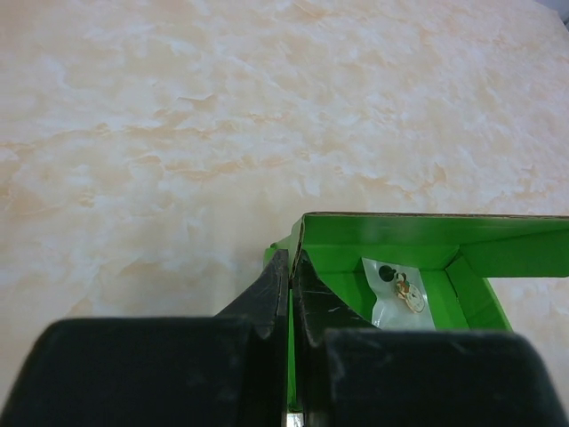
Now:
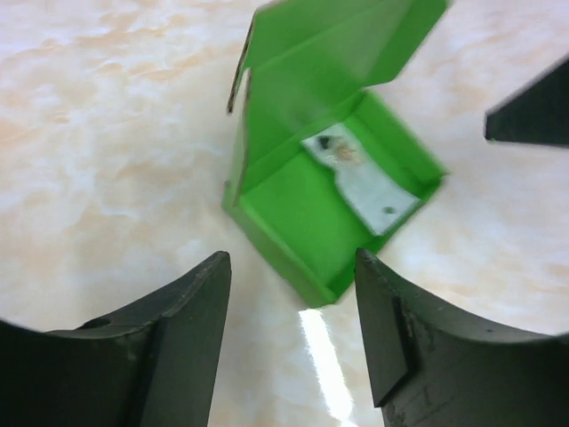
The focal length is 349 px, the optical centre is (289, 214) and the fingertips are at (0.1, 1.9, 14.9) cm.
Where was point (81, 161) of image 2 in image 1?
[90, 249]
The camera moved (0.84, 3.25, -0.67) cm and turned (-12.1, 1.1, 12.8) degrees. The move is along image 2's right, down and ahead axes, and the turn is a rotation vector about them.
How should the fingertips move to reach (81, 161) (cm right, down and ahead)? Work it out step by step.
Match in image 1: (90, 249)
Lens distortion: small
Without the rotation = (90, 249) rotated by (12.1, -1.1, -12.8) degrees = (88, 220)
Disparity in y = 220 - 161 = 59 px
Pixels from centre = 220 - 214 = 6 px
Depth = (focal length * move down - pixels from centre * move ahead) / disparity = (349 * 3.25 - 6 * (-0.67)) / 59 = (1134.25 - (-4.02)) / 59 = 1138.27 / 59 = 19.3 cm
Right of the camera: about -11.7 cm
Down from the camera: about -2.9 cm
From the fingertips = (right, down, depth) - fingertips = (-11.7, -2.9, 19.3) - (0.1, 1.9, 14.9) = (-11.8, -4.8, 4.4) cm
Between the fingers? no
